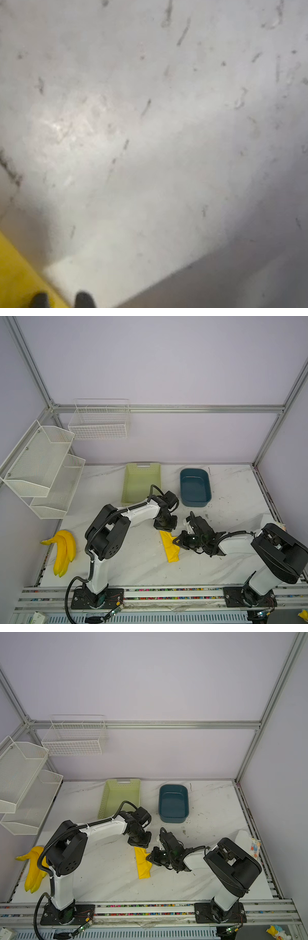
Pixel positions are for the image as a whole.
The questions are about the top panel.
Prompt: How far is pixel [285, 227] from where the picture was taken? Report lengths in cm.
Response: Roughly 14.6 cm.

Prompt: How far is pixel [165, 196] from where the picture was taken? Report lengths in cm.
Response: Roughly 11.5 cm.

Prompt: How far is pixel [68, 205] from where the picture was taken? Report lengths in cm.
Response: Roughly 10.1 cm.

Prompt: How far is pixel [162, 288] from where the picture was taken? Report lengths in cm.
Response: Roughly 13.2 cm.

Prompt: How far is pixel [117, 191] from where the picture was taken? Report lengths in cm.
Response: Roughly 10.6 cm.

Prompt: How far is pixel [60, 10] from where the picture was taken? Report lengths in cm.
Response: Roughly 7.7 cm.

